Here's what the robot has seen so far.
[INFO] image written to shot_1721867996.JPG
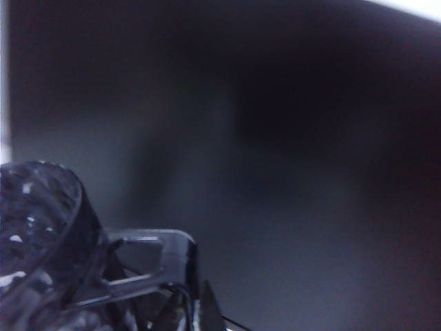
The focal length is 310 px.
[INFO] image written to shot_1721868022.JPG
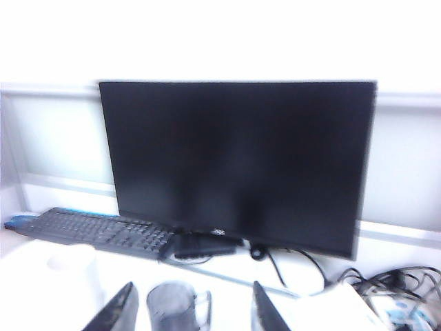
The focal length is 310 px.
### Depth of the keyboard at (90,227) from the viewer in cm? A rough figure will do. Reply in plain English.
Judging by eye, the keyboard at (90,227) is 82 cm from the camera.

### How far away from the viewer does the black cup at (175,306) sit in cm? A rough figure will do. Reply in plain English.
The black cup at (175,306) is at a depth of 51 cm.

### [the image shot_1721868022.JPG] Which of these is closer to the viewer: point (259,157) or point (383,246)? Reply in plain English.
Of point (259,157) and point (383,246), the camera is closer to point (259,157).

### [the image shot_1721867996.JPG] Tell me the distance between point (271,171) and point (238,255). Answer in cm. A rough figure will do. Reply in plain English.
The vector from point (271,171) to point (238,255) has a length of 9 cm.

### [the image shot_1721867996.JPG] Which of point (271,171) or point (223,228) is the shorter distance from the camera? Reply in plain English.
Of point (271,171) and point (223,228), the camera is closer to point (271,171).

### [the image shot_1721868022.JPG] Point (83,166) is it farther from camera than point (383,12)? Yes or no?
Yes

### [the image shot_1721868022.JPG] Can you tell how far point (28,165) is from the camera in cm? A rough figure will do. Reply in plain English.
Point (28,165) is at a depth of 96 cm.

